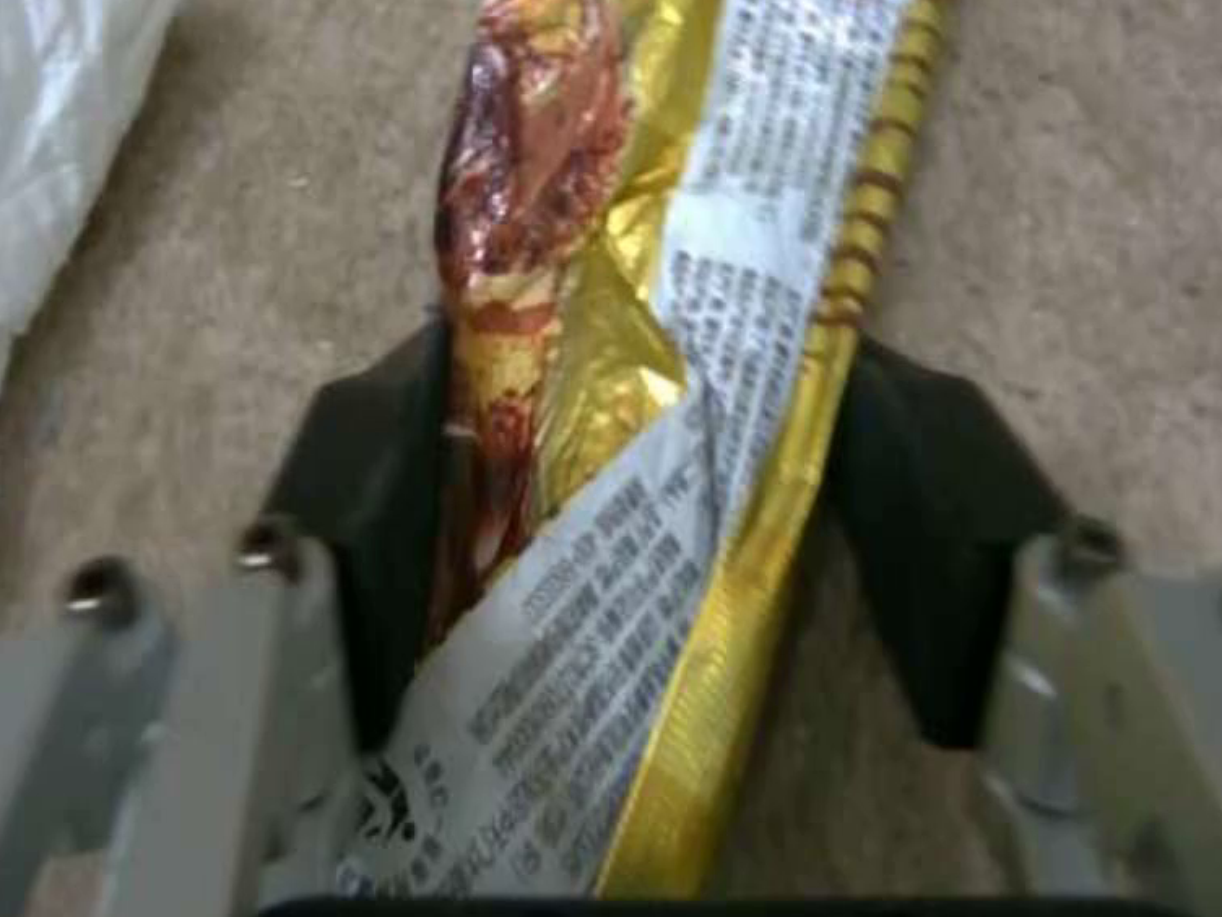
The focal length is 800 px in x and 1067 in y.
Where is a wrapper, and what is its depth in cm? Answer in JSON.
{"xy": [654, 298], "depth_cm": 11.8}
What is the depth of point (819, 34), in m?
0.129
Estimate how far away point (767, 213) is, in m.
0.123
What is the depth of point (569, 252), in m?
0.121
